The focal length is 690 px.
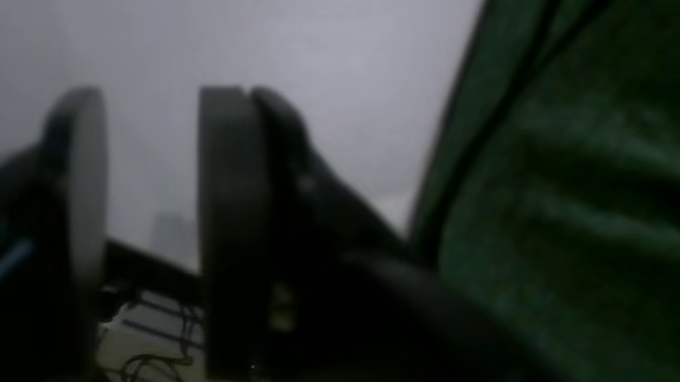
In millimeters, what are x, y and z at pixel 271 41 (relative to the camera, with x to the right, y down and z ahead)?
(-17, -35, 162)

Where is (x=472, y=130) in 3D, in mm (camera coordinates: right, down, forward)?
(31, -15, 181)

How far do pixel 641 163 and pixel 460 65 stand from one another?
5.3 cm

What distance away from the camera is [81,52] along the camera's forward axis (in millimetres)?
145

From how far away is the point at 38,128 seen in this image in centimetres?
14.1

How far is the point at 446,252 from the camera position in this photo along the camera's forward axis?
178 millimetres

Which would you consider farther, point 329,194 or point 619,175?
point 619,175

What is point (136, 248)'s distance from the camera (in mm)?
150

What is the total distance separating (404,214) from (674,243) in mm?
72

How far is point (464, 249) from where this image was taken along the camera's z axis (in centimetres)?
18.0

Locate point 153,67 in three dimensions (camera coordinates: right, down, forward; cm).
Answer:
(-4.2, -2.8, 15.1)

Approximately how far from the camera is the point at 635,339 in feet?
0.646

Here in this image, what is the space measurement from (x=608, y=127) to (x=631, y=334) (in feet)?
0.173

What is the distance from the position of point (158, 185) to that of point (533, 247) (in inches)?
3.72

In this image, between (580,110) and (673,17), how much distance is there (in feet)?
0.118

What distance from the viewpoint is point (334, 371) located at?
0.086m

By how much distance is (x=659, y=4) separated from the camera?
0.651 ft

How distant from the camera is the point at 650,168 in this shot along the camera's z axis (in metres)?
0.196

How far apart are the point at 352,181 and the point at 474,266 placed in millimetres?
37
